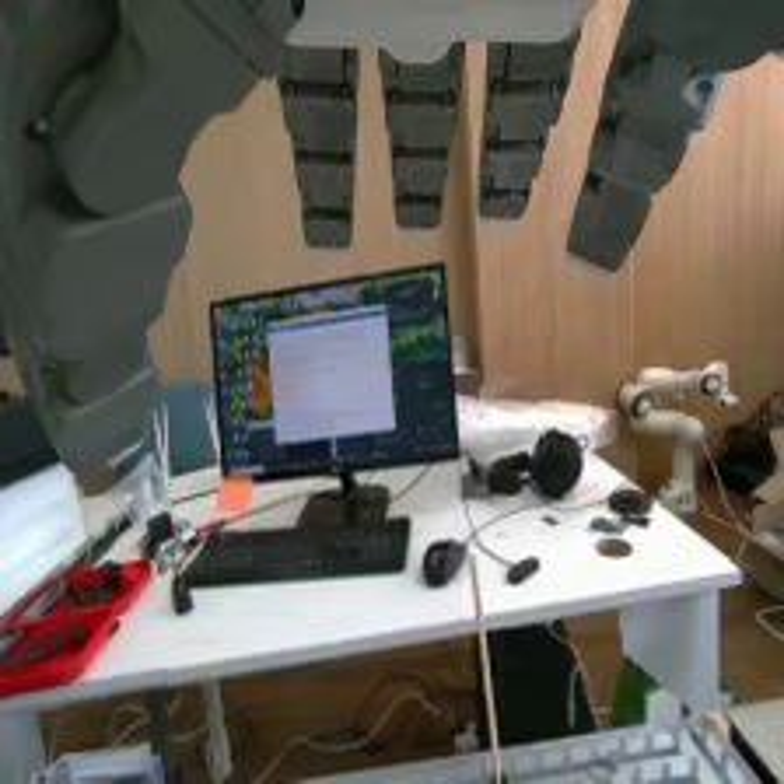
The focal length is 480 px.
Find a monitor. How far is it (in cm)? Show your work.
Location: (334, 372)
Opposite edges: (218, 394), (448, 366)
Size in pixels = sqrt((448 - 218)^2 + (394 - 366)^2) = 232 px
True size: about 53.5 cm
Depth = focal length * true size / size in pixels = 480 * 53.5 / 232 = 110.7 cm
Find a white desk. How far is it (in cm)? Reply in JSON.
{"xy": [376, 603], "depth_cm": 79.0}
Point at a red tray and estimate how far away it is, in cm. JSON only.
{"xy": [61, 649], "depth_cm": 76.9}
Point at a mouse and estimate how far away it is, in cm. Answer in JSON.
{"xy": [446, 561], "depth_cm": 81.9}
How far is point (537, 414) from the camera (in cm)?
116.2
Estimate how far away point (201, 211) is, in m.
2.676
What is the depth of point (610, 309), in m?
2.614
